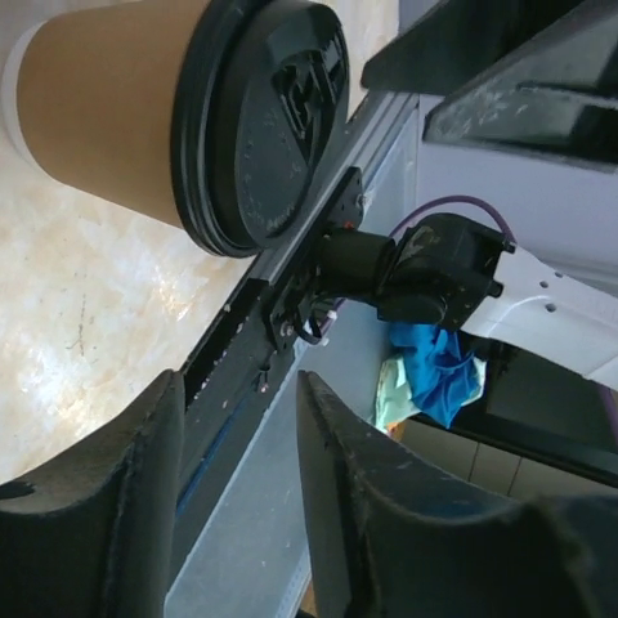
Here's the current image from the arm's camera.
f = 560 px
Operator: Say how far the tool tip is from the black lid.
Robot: about 8.5 centimetres
